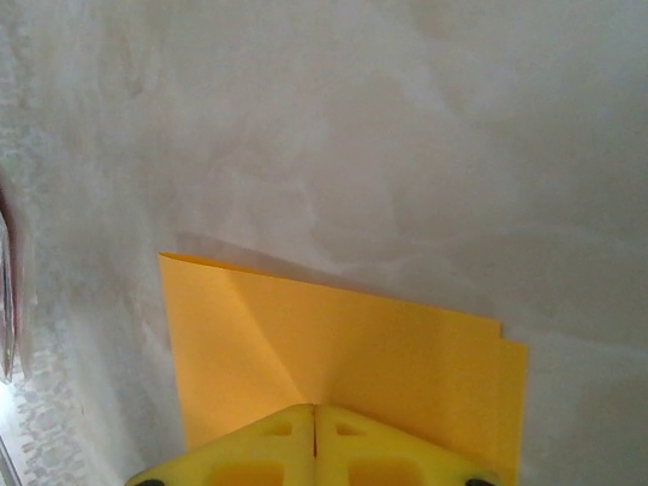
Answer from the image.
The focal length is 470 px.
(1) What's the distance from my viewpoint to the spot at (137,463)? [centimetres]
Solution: About 19.0 cm
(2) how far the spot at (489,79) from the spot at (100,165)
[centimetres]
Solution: About 15.1 cm
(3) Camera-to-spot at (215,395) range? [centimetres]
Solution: About 12.7 cm
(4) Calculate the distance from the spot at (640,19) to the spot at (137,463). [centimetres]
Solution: About 21.1 cm
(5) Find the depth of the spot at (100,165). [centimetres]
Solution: About 17.1 cm
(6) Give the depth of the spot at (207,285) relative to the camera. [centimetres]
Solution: About 12.1 cm
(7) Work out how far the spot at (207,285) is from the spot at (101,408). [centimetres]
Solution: About 13.9 cm
